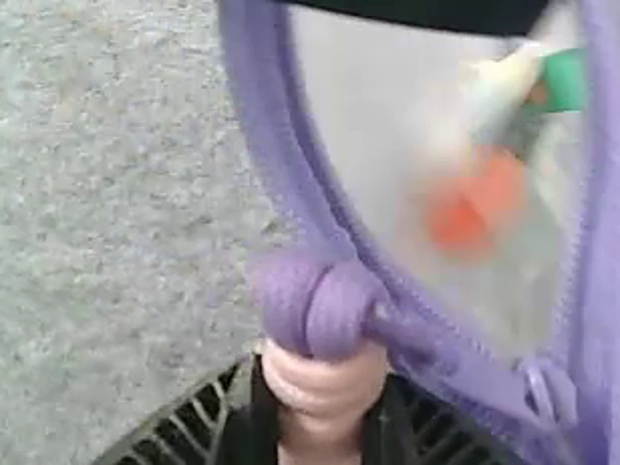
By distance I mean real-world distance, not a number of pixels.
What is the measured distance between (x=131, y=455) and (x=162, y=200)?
0.263 meters

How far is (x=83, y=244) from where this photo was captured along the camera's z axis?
0.349 m

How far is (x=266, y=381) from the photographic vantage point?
0.120m

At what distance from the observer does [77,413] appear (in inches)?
11.85

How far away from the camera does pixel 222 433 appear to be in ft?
0.356

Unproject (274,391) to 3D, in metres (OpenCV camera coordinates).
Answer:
(-0.005, 0.021, 0.120)

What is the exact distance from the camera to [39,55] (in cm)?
43.1

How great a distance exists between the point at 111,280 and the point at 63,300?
18mm

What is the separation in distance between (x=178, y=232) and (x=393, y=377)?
0.771 ft

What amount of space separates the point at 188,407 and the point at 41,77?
338 mm

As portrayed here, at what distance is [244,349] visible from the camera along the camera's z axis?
0.308 metres

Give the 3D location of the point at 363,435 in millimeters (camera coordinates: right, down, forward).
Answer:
(7, 27, 119)

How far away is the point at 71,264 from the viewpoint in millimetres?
344

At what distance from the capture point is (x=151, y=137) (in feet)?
1.260

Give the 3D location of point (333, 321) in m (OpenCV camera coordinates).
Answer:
(0.003, 0.011, 0.111)

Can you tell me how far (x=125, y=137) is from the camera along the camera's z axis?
0.386 meters

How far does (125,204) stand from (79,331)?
0.059 m

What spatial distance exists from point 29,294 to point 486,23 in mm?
263
